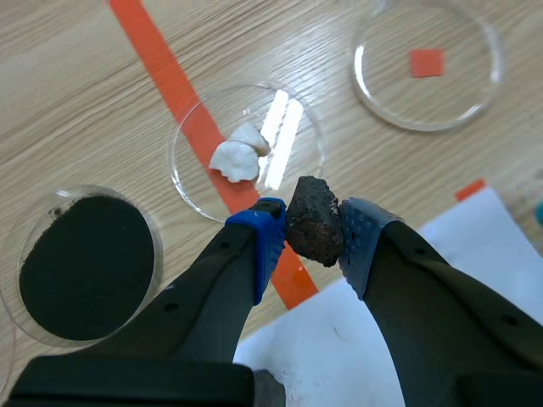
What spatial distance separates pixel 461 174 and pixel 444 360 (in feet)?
0.496

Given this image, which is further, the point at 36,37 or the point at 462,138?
the point at 36,37

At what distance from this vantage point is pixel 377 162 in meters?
0.204

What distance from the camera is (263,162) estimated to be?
207 millimetres

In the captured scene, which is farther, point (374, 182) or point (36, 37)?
point (36, 37)

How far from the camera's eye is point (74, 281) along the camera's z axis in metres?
0.193

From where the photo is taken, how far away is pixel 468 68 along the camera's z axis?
21.5 cm

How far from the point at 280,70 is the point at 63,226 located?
16.9cm

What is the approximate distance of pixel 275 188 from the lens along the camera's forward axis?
0.666ft

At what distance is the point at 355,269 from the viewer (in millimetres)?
129

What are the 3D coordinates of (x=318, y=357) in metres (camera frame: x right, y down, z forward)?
(0.024, 0.080, 0.181)

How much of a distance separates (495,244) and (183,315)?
188 mm

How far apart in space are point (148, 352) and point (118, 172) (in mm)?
171

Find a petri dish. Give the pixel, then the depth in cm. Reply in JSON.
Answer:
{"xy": [191, 174], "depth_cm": 20.7}

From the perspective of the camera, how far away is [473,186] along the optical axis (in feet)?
0.651

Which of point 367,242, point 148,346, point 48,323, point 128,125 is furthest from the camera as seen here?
point 128,125

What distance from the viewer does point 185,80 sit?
22.1 centimetres

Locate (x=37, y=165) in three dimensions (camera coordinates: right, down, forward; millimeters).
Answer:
(-152, -28, 212)

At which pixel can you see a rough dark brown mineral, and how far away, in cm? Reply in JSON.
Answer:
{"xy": [314, 219], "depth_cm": 13.4}
